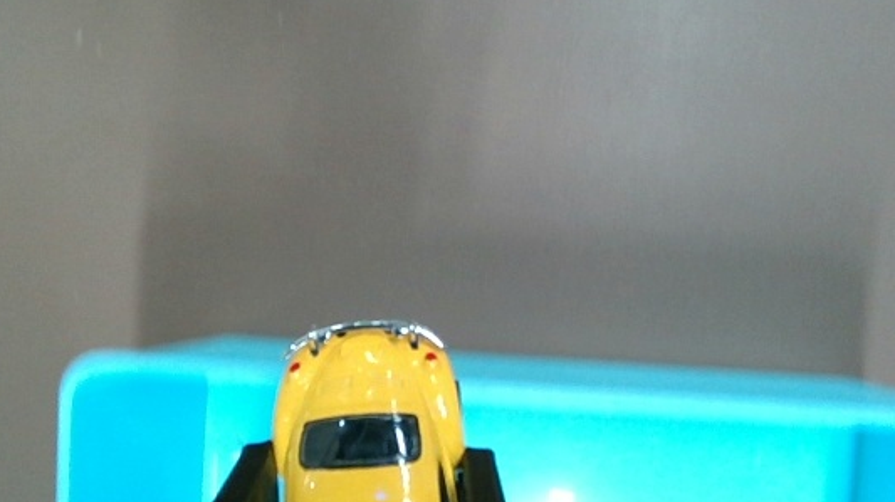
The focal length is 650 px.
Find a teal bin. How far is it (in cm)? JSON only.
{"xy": [793, 487], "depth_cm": 29.1}
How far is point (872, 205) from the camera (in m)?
0.29
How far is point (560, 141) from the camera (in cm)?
29.4
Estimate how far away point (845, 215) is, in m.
0.29
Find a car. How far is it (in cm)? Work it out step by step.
Location: (368, 417)
Opposite edges: (283, 490), (456, 481)
Size in pixels = √((456 - 283)² + (490 - 481)²) = 173 px
True size ≈ 3.8 cm
Depth = focal length × true size / size in pixels = 650 × 3.8 / 173 = 14.3 cm
